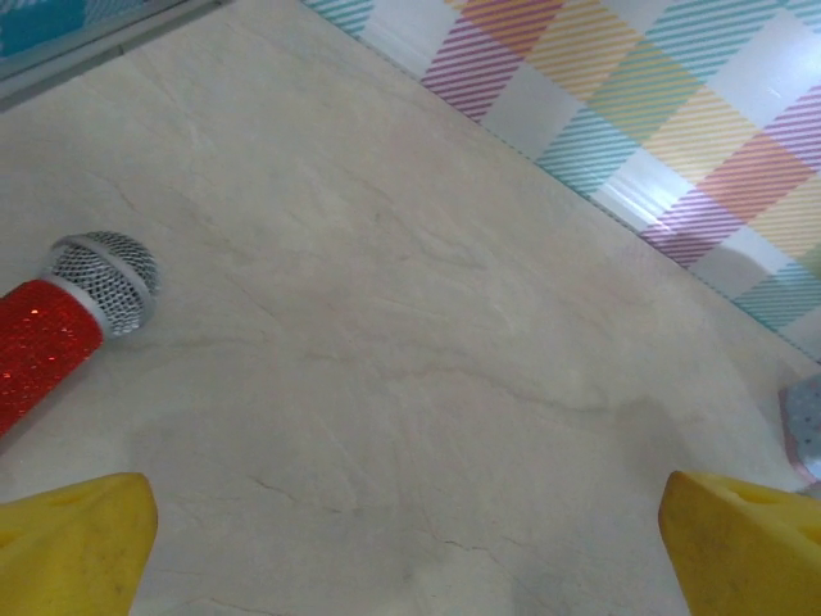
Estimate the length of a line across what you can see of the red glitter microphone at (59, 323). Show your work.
True span ≈ 3.8 cm
Edges: (26, 282), (86, 358)
Apparent span = √((86 − 26)² + (358 − 282)²) = 97 px
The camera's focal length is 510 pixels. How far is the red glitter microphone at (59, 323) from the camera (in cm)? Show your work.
Distance from the camera = focal length × true span ÷ apparent span = 510 × 3.8 ÷ 97 = 20.0 cm
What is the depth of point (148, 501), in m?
0.09
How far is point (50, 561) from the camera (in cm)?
6.7
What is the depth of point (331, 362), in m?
0.31
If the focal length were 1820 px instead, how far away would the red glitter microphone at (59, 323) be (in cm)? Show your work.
Distance from the camera = focal length × true span ÷ apparent span = 1820 × 3.8 ÷ 97 = 71.3 cm
